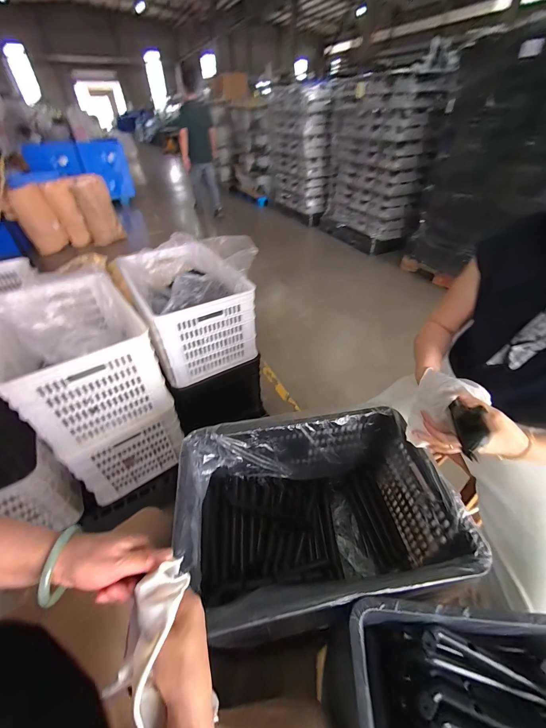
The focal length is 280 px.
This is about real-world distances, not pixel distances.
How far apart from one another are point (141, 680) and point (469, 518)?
0.551 m

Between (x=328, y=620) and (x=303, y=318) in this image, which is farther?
(x=303, y=318)

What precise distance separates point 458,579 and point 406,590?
9.3cm

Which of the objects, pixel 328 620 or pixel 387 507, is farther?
pixel 387 507

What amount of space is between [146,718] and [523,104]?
2.892 metres

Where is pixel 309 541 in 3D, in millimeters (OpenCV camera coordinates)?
(98, 475, 760)

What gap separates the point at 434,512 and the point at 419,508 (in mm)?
50

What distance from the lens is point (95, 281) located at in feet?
3.399

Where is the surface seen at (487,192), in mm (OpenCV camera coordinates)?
(1487, -1192, 1962)

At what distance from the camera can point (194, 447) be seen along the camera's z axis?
673 millimetres

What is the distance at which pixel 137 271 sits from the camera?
1.066 metres

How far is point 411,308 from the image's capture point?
2.172 m

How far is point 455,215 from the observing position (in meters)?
2.169

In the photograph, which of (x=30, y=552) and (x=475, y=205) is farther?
(x=475, y=205)

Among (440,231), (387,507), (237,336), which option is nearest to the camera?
(387,507)

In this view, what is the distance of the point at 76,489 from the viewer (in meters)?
0.962

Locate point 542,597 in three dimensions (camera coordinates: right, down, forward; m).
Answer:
(0.455, 0.394, 0.478)

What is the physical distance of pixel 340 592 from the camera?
45.0 cm

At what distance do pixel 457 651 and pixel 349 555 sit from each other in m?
0.306

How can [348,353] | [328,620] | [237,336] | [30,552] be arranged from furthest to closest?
[348,353], [237,336], [328,620], [30,552]

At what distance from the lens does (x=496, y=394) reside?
0.557 metres

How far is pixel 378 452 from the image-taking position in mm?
782

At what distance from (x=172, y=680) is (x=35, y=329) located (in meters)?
0.984
